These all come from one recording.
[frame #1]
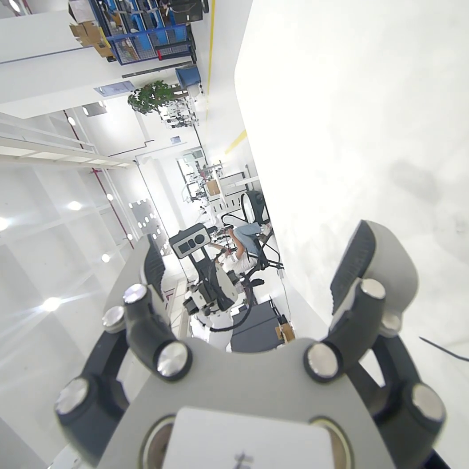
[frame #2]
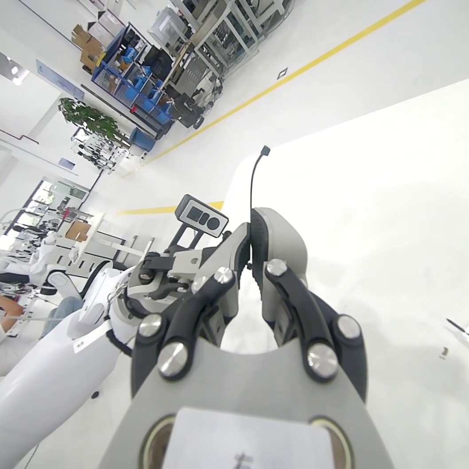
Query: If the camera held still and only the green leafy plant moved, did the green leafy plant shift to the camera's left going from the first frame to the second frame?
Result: yes
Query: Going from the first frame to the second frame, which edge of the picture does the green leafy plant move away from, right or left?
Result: right
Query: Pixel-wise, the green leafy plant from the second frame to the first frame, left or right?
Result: right
